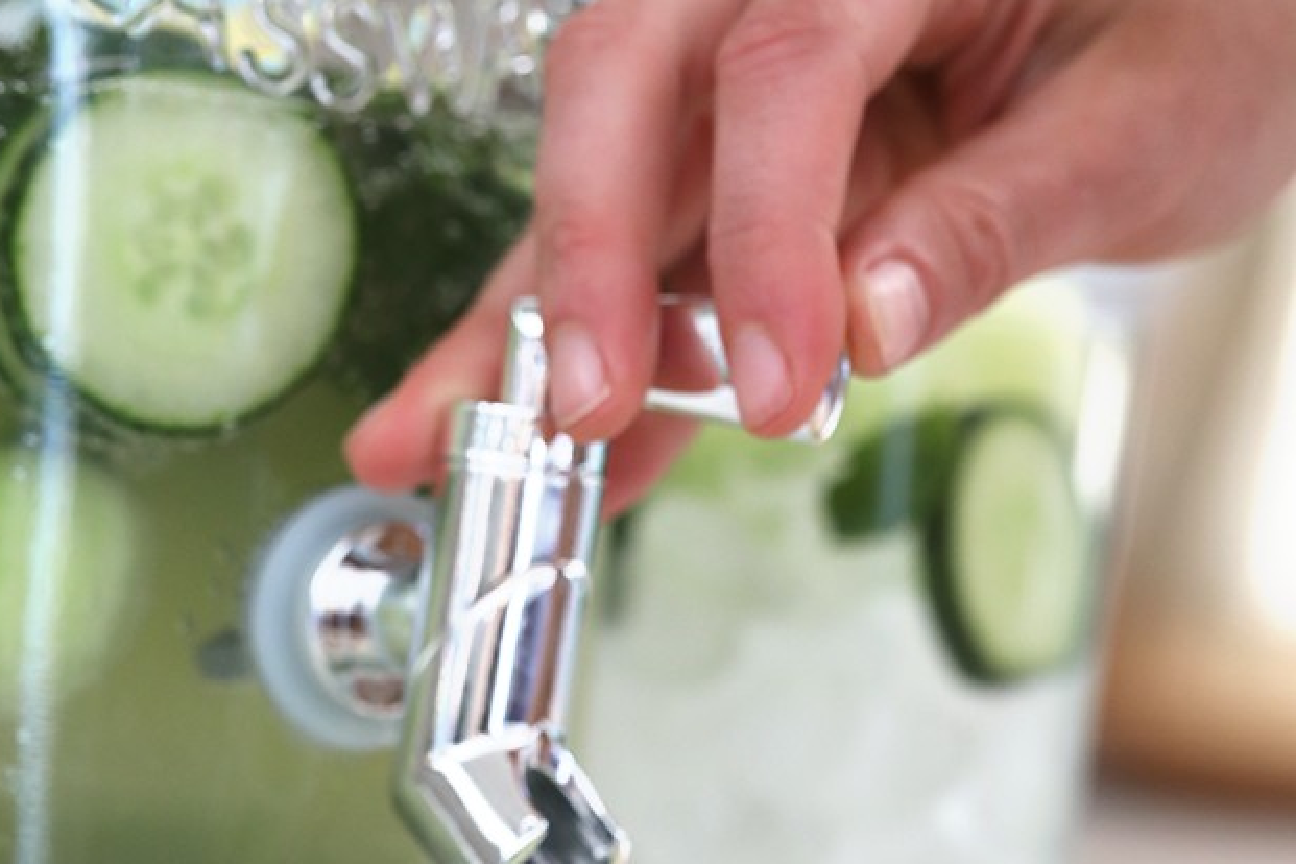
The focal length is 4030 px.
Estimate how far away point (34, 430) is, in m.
0.556
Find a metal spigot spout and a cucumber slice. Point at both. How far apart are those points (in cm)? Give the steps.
Metal spigot spout: at (481, 633), depth ≈ 54.3 cm
Cucumber slice: at (180, 247), depth ≈ 55.7 cm
Offset across the image ≈ 6.9 cm
Depth offset = 55.7 − 54.3 = 1.4 cm
Straight-line distance = √(offset across the image² + depth offset²) = √(6.9² + 1.4²) = 7.0 cm
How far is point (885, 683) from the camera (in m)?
0.693
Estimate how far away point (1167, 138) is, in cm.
61.6
